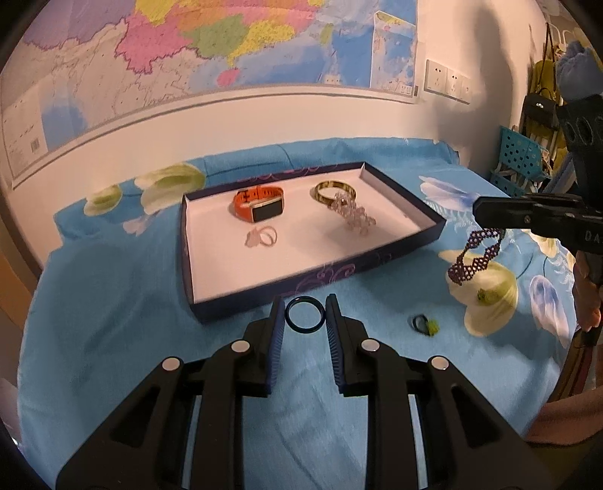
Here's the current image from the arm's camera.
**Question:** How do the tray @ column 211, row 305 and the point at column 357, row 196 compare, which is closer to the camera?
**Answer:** The tray @ column 211, row 305

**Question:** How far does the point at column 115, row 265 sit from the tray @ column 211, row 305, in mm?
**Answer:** 168 mm

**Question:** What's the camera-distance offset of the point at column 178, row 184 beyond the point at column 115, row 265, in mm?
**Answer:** 123 mm

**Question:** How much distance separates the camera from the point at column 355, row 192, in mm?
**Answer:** 333 mm

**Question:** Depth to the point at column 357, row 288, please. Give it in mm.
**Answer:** 215 mm

